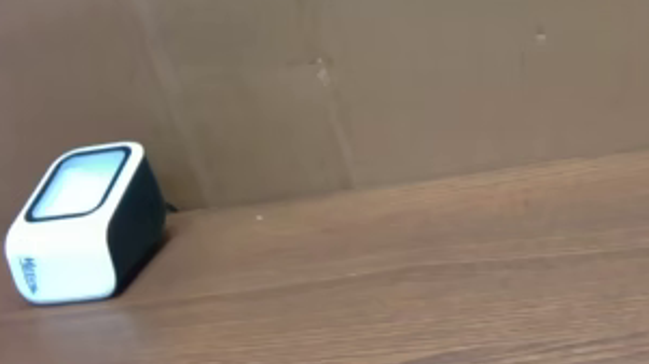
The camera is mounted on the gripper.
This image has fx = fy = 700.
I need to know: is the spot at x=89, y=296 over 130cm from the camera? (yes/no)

No.

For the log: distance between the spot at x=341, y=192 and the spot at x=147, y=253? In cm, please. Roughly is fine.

~18cm.

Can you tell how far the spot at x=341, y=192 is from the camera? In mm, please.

~668mm.

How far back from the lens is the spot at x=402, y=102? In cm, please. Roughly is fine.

~62cm.

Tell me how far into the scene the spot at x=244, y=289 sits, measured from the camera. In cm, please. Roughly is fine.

~54cm.

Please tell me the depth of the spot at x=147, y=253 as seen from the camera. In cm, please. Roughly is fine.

~64cm.

